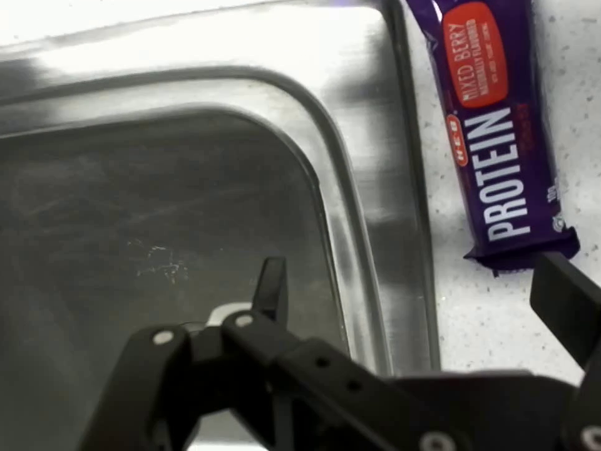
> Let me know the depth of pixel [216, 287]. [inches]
16.8
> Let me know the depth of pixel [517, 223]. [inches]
7.8
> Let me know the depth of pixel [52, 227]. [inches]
16.4
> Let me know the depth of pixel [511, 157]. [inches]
7.3
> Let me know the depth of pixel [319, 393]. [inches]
3.3
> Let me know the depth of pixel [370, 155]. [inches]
7.8
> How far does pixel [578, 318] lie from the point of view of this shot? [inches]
5.1
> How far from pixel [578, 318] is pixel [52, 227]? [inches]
16.3
